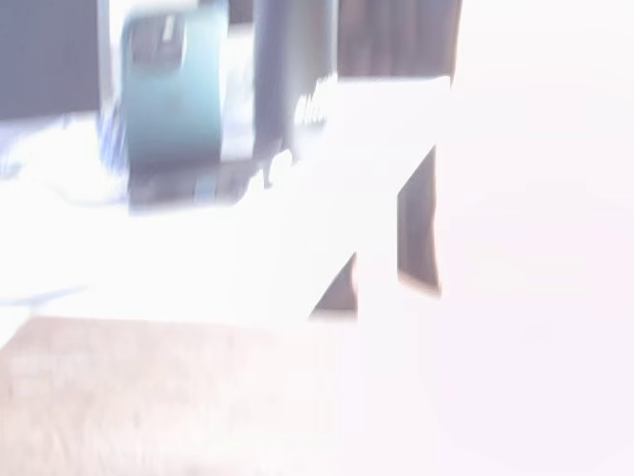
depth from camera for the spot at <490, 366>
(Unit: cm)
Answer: It's 50.3 centimeters away.
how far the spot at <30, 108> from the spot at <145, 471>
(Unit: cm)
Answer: I'd say 27.7 centimeters.
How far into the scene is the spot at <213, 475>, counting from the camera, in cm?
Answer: Roughly 43.1 centimeters.
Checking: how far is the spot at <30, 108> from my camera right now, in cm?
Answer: It's 63.8 centimeters away.
